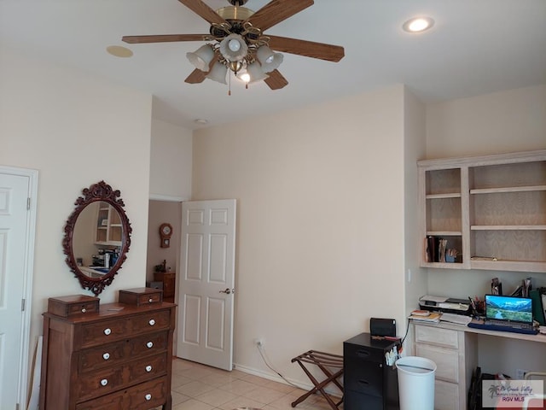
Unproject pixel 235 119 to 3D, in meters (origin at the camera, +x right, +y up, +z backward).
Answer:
(-0.46, 1.04, -4.77)

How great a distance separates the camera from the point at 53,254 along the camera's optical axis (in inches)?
125

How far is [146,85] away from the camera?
372cm

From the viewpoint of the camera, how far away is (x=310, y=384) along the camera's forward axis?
3996 mm

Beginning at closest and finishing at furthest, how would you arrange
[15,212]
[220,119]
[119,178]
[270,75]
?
[270,75]
[15,212]
[119,178]
[220,119]

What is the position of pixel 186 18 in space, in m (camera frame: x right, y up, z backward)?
(-0.56, 1.21, -2.54)

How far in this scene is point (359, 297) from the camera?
3.73 metres

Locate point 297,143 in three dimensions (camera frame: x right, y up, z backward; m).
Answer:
(0.27, 0.68, -4.30)

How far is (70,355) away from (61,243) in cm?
93

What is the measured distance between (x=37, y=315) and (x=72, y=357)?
561mm

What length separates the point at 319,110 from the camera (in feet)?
13.6

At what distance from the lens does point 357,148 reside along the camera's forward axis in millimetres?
3865

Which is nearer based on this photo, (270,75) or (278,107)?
(270,75)

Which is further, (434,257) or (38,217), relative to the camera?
(434,257)

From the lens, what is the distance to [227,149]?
4.94 metres

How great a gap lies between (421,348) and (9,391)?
334 cm

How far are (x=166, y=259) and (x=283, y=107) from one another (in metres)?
5.62

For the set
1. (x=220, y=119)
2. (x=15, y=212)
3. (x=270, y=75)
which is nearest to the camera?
(x=270, y=75)

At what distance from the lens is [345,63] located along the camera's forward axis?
3.18 metres

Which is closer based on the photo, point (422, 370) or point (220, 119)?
point (422, 370)

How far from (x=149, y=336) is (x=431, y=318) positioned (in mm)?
2435

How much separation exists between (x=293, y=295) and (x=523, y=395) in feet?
7.11

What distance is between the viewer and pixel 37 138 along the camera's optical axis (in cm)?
312
